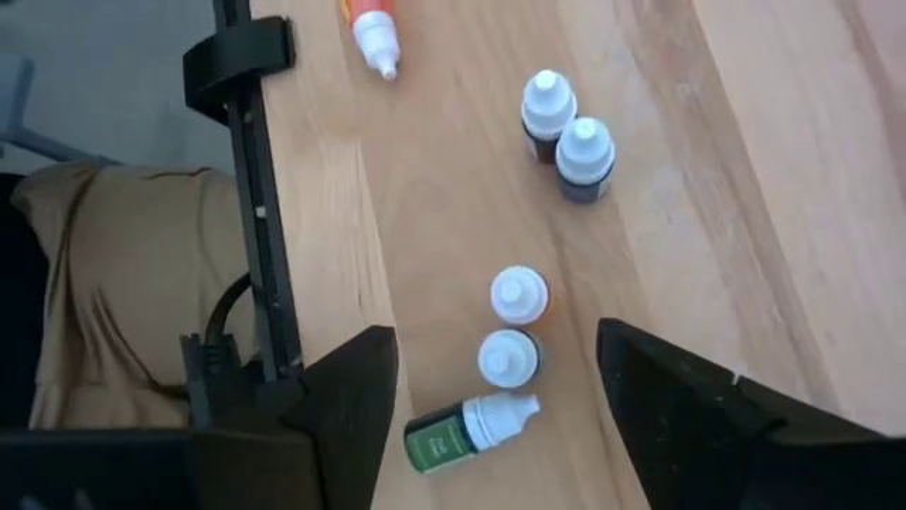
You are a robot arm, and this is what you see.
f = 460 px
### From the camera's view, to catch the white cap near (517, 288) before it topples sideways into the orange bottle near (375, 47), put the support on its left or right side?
left

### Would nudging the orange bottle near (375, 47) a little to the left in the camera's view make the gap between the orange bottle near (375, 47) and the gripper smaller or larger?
larger

